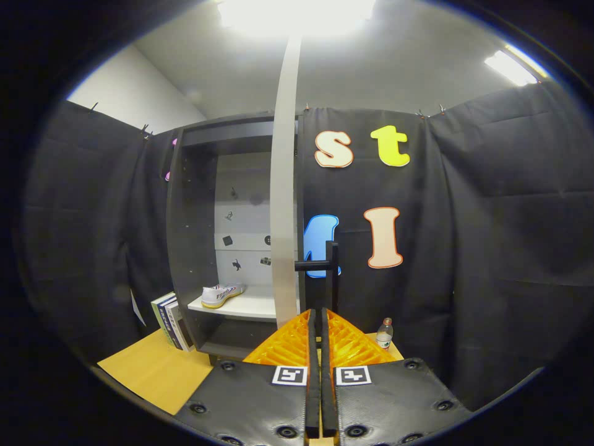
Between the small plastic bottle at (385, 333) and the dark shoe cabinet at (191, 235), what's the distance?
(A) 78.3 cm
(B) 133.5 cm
(A)
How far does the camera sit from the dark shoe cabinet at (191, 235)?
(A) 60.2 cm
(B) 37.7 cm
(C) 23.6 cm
(A)
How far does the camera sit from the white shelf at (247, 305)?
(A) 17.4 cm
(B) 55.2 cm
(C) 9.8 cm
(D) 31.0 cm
(B)
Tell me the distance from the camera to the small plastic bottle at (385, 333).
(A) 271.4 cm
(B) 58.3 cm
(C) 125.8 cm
(B)
